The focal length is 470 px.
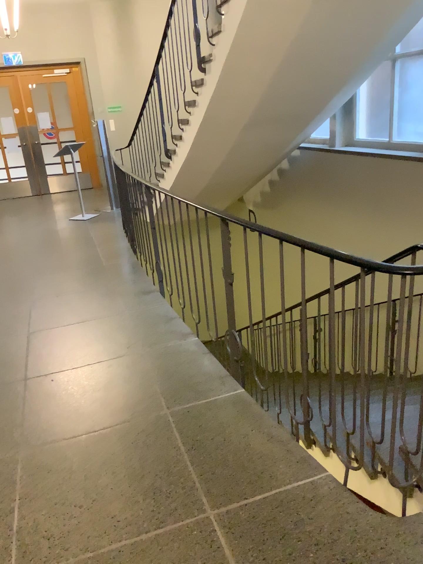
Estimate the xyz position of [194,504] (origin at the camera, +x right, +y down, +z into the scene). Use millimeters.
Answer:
(-62, 856, 1751)

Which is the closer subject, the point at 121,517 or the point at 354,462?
the point at 121,517

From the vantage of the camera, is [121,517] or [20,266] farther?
[20,266]

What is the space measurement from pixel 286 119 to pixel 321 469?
3.49m

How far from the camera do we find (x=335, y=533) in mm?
1586

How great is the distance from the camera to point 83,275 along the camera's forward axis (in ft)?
14.6

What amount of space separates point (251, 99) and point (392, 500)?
10.8 ft

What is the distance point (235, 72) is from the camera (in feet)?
12.3

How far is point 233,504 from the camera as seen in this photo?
68.1 inches

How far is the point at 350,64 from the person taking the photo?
3.84 m

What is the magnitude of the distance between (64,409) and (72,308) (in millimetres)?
1413

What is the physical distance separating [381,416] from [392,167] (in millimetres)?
3384

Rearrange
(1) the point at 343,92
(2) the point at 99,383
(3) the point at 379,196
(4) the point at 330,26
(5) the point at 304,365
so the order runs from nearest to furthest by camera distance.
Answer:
(5) the point at 304,365 < (2) the point at 99,383 < (4) the point at 330,26 < (1) the point at 343,92 < (3) the point at 379,196

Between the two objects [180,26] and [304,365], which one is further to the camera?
[180,26]

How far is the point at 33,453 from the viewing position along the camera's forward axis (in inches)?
82.5

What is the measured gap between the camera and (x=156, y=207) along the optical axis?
11.0ft

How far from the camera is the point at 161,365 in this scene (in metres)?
2.75

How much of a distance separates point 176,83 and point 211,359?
126 inches

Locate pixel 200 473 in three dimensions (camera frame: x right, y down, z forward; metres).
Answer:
(-0.04, 0.80, 1.90)

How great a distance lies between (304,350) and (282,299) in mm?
397

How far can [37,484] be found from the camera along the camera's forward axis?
192 cm

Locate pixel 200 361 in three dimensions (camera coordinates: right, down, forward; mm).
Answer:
(-59, 506, 2768)

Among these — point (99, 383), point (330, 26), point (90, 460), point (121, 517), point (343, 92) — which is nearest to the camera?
point (121, 517)
